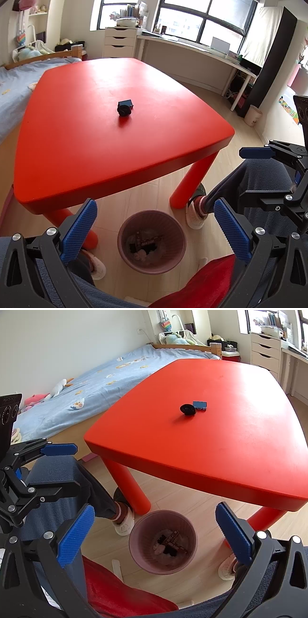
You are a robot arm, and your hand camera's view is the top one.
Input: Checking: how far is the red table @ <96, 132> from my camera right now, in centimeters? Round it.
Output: Somewhere near 25 cm.
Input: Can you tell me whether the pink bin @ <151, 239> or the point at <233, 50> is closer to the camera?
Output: Should be the pink bin @ <151, 239>.
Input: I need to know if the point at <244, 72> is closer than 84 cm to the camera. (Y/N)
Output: N.
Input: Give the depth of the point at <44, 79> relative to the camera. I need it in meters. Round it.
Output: About 0.41 m from the camera.
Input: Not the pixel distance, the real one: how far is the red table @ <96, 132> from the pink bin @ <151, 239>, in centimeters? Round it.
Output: ~48 cm
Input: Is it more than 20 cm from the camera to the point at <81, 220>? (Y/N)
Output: N.
